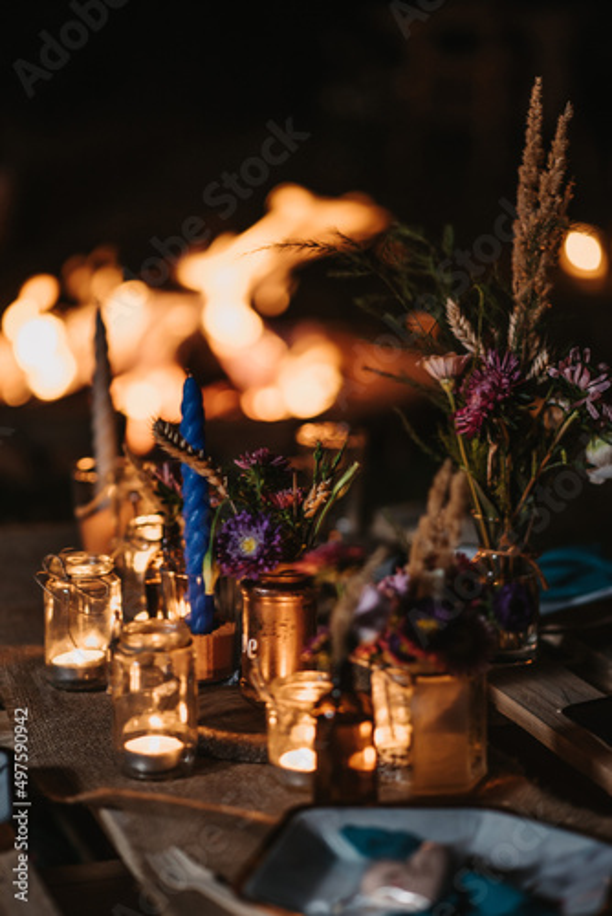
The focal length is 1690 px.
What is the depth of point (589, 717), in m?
1.160
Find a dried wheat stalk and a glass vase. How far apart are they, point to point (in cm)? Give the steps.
Dried wheat stalk: at (537, 226), depth ≈ 119.1 cm
Glass vase: at (510, 594), depth ≈ 119.8 cm
Offset across the image ≈ 26.1 cm
Depth offset = 119.8 − 119.1 = 0.7 cm
Distance = √(offset across the image² + depth offset²) = √(26.1² + 0.7²) = 26.1 cm
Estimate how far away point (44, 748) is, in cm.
113.0
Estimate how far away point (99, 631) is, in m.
1.252
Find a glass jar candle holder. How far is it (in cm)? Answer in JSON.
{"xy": [154, 700], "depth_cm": 108.9}
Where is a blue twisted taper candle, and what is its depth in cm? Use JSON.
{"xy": [195, 512], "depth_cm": 119.5}
